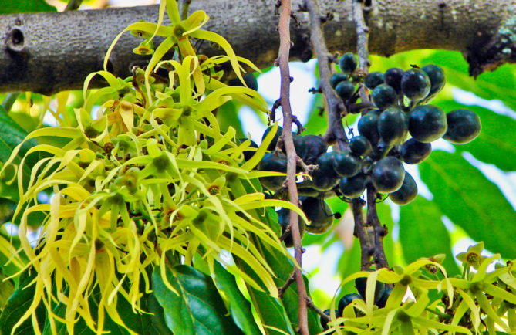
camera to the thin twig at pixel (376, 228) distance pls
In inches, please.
~18.0 in
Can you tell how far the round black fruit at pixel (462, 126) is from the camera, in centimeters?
~51.5 cm
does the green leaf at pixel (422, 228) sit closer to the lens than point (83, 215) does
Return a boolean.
False
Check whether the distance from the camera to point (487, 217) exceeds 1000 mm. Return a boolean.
False
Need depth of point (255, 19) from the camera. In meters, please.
~0.587 m
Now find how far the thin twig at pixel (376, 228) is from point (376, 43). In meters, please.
~0.199 m
